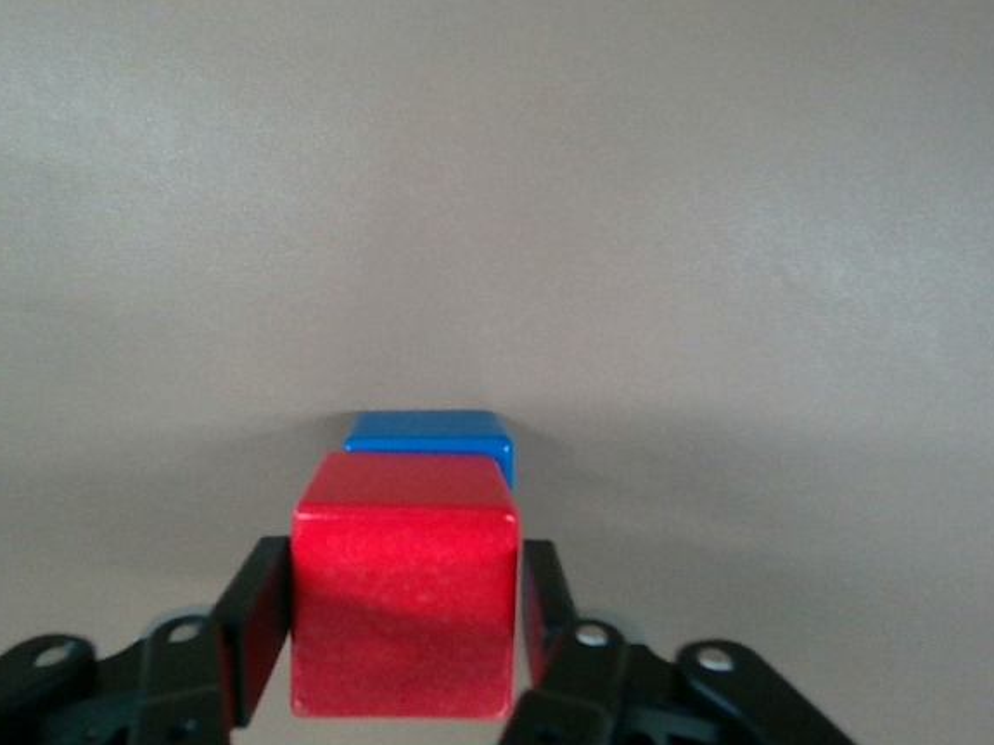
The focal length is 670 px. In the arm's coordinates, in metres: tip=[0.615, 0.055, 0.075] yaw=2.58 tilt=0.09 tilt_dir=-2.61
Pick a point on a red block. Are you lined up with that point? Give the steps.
Red block: at (407, 538)
Where the gripper would land: (411, 576)
Error right in the image ~ 0.000 m
Error up in the image ~ 0.017 m
Image right, in the arm's axes = (cos(yaw), sin(yaw)) = (cos(2.58), sin(2.58)) = (-0.846, 0.533)
Image up, in the arm's axes = (-sin(yaw), cos(yaw)) = (-0.533, -0.846)
Move = error right * image right + error up * image up = 0.000 * (-0.846, 0.533) + 0.017 * (-0.533, -0.846) = (-0.009, -0.014) m
Goal = tip + move = (0.615, 0.055) + (-0.009, -0.014) = (0.606, 0.041) m
Distance to move = sqrt((-0.009)**2 + (-0.014)**2) = 0.017 m
Lined up (within 0.02 m)? 0.017 < 0.02, so yes
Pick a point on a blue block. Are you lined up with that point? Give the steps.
Blue block: at (429, 432)
Where the gripper would land: (411, 576)
Error right in the image ~ 0.006 m
Error up in the image ~ 0.028 m
Image right, in the arm's axes = (cos(yaw), sin(yaw)) = (cos(2.58), sin(2.58)) = (-0.846, 0.533)
Image up, in the arm's axes = (-sin(yaw), cos(yaw)) = (-0.533, -0.846)
Move = error right * image right + error up * image up = 0.006 * (-0.846, 0.533) + 0.028 * (-0.533, -0.846) = (-0.020, -0.020) m
Goal = tip + move = (0.615, 0.055) + (-0.020, -0.020) = (0.595, 0.035) m
Distance to move = sqrt((-0.020)**2 + (-0.020)**2) = 0.028 m
Lined up (within 0.02 m)? 0.028 >= 0.02, so no
